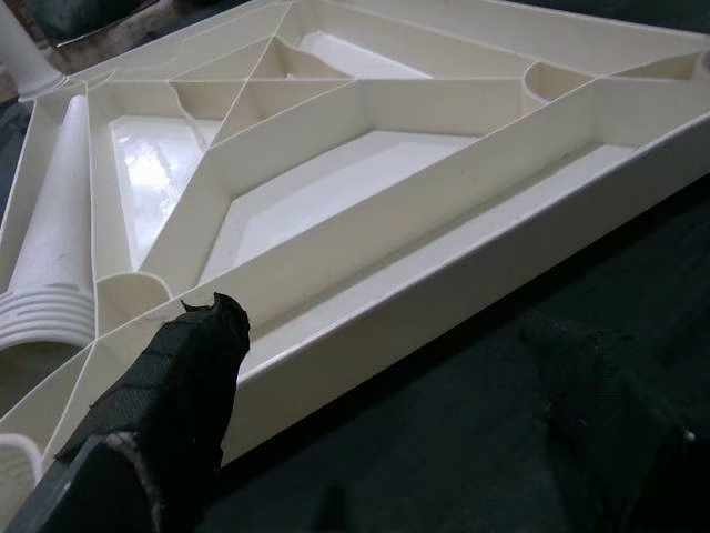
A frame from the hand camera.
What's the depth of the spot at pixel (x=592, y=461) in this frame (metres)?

~0.077 meters

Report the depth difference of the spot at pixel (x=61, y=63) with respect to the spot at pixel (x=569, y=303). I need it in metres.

~0.674 meters

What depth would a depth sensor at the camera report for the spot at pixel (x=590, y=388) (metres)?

~0.079 meters

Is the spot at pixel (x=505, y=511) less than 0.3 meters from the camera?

Yes

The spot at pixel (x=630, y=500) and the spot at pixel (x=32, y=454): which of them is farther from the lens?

The spot at pixel (x=32, y=454)

